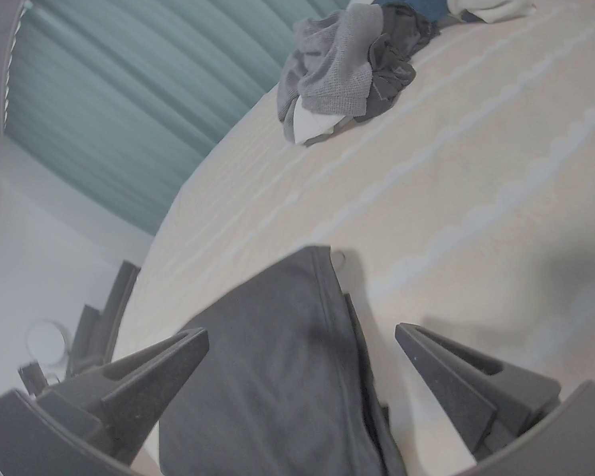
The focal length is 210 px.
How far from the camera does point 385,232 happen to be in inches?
5.76

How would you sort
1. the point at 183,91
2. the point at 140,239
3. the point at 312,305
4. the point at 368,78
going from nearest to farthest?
1. the point at 312,305
2. the point at 368,78
3. the point at 183,91
4. the point at 140,239

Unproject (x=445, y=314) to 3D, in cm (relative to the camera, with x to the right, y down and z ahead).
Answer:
(8.1, 4.2, 9.5)

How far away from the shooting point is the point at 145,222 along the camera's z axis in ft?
6.955

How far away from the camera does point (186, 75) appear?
1.071 metres

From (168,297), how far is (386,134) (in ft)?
1.711

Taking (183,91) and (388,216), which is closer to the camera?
(388,216)

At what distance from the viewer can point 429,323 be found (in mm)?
99

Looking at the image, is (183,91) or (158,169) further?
(158,169)

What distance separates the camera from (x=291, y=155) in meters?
0.322

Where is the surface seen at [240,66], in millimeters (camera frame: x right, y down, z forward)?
(-379, -1121, 1076)

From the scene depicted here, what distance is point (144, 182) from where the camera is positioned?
1.708 m

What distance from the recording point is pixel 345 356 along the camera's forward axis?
109 mm

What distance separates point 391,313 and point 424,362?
0.169 feet

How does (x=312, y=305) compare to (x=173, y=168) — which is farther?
(x=173, y=168)

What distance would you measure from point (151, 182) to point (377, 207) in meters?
2.228

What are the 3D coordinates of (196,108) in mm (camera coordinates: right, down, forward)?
(-748, -945, 1267)

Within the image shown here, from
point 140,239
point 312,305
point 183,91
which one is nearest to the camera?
point 312,305

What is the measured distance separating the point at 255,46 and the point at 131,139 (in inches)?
50.43

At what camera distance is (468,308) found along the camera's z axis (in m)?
0.088

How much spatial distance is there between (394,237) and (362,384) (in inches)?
3.84

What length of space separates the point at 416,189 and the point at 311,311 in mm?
118

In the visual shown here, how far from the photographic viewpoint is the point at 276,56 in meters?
1.044
